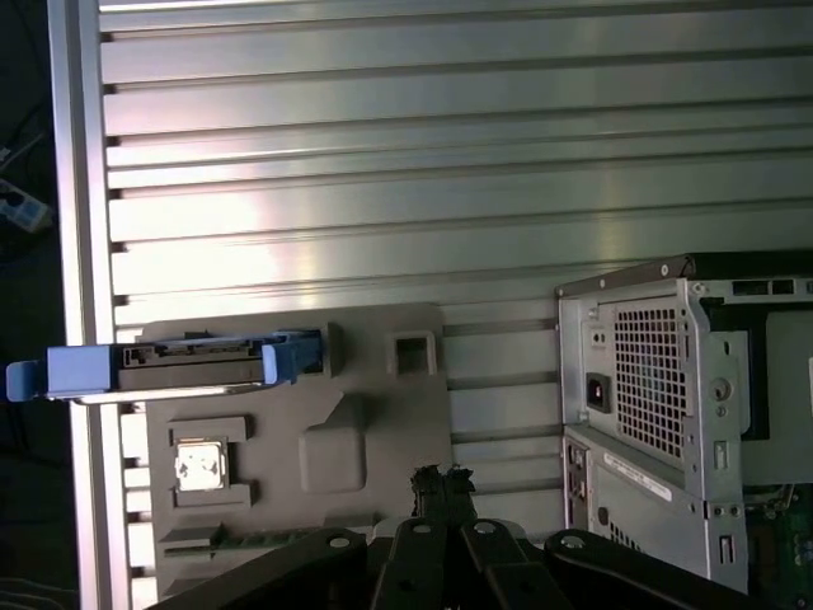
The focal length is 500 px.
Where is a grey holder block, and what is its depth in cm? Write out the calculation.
Position in the image: (332, 445)
Endpoints: (298, 446), (364, 442)
Apparent size = sqrt((364 - 298)^2 + (446 - 442)^2) = 66 px
Physical size: about 3.0 cm
Depth = focal length * physical size / apparent size = 500 * 3.0 / 66 = 22.7 cm
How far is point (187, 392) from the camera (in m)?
0.216
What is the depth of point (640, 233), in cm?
38.1
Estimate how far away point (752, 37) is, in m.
0.389
